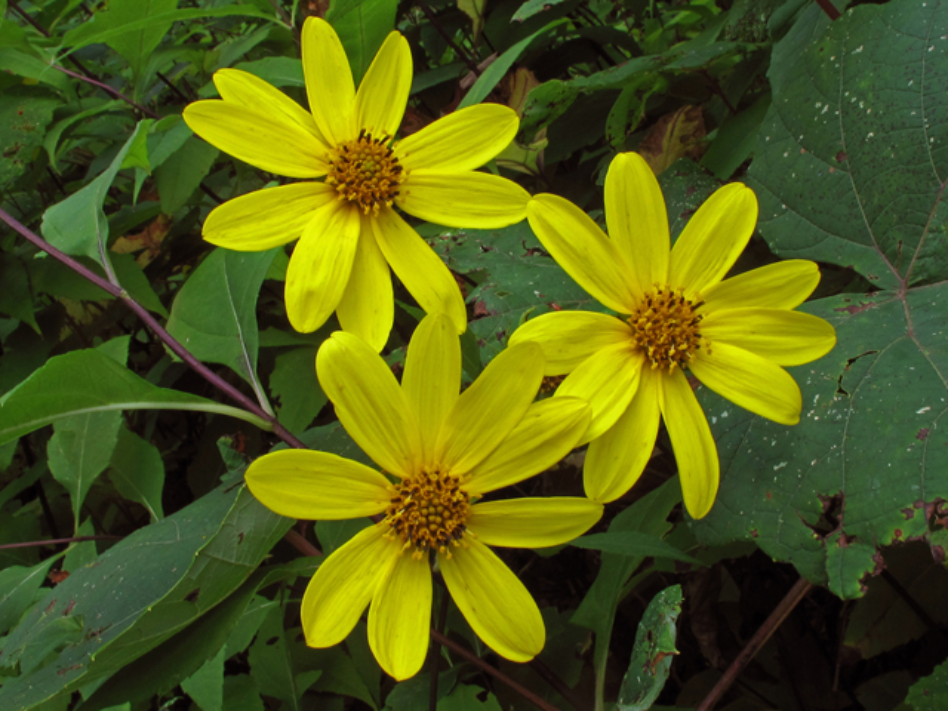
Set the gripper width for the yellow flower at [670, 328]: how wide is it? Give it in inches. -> Best guess: 2.9 inches.
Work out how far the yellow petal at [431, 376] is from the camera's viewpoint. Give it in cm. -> That's 18.6 centimeters.
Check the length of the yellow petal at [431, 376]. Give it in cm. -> It's about 2.8 centimeters long.
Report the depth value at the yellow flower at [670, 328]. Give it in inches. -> 7.9 inches or so.
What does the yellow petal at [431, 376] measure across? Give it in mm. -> Maybe 11 millimeters.
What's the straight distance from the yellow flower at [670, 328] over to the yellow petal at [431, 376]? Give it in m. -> It's about 0.052 meters.
